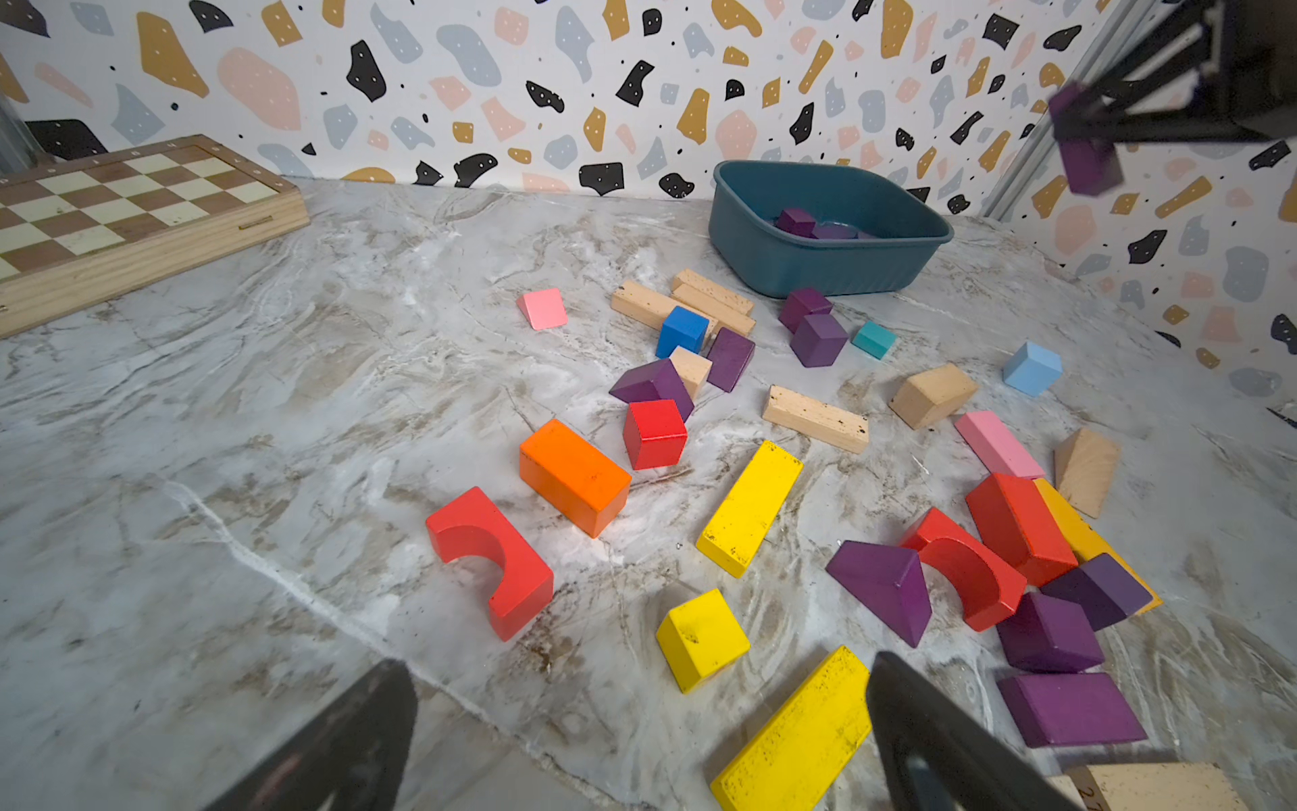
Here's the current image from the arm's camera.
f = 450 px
The yellow cube at (700, 634) less wide than 2 centimetres?

no

Kindly provide the distance between the small plain wooden cube at (939, 390) and the yellow bar at (790, 762). In centimetres, please. No need to be exact. Write numbers in words.

twenty-eight centimetres

What is the distance between the yellow cube at (700, 634) and the purple brick at (880, 572), measured point to point in centimetres? No need to be exact. Write numbers in words.

eleven centimetres

Find the distance between the yellow cube at (700, 634) and the camera. In centimetres, please. No need to be exact. Write numbers in words.

twenty centimetres

Please identify which of the purple brick at (880, 572) and the yellow bar at (790, 762) is nearest the camera.

the yellow bar

